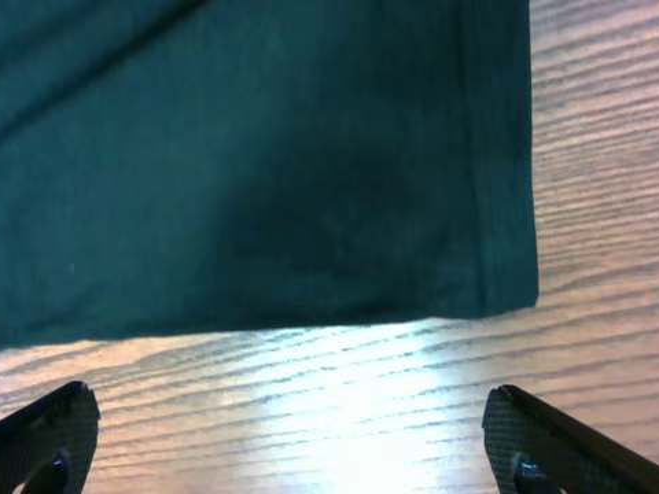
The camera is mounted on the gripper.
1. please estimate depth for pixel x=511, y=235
0.16 metres
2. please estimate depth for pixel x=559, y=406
0.19 metres
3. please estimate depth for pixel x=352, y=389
0.19 metres
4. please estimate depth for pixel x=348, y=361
0.19 metres
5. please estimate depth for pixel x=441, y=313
0.18 metres
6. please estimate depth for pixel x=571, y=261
0.17 metres
